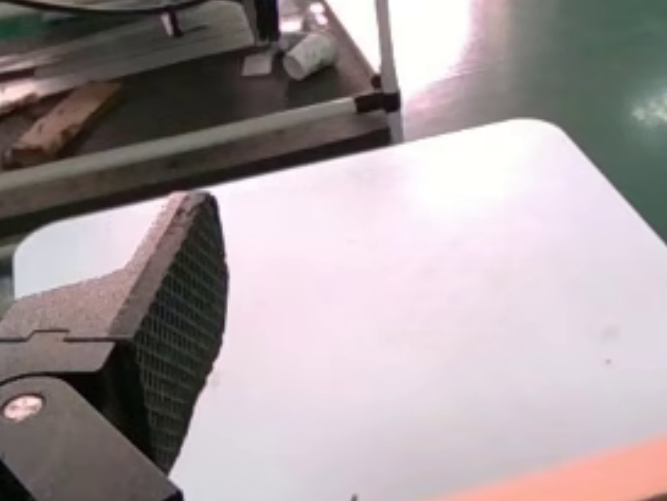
how far between pixel (370, 96) and pixel (487, 255)
Report lengths in meters. Answer in a sentence.
Answer: A string stretched from pixel (370, 96) to pixel (487, 255) would measure 0.927 m.
farther from camera: pixel (160, 28) or pixel (370, 96)? Answer in a sentence.
Answer: In terms of distance to the camera, between pixel (160, 28) and pixel (370, 96) the larger belongs to pixel (160, 28).
Which sits closer to the camera, pixel (243, 311) or pixel (169, 150), in this frame? Answer in a sentence.
Answer: From the camera's viewpoint, the closer of pixel (243, 311) and pixel (169, 150) is pixel (243, 311).
How far away does pixel (487, 255) sit from the point where this was shot? Report lengths in meters. Answer in a sentence.
Answer: Seen from the camera, pixel (487, 255) lies at a depth of 1.020 m.
how far pixel (169, 150) from pixel (445, 380)
Report lengths in meters. Answer in a sentence.
Answer: The real-world distance between pixel (169, 150) and pixel (445, 380) is approximately 1.087 m.
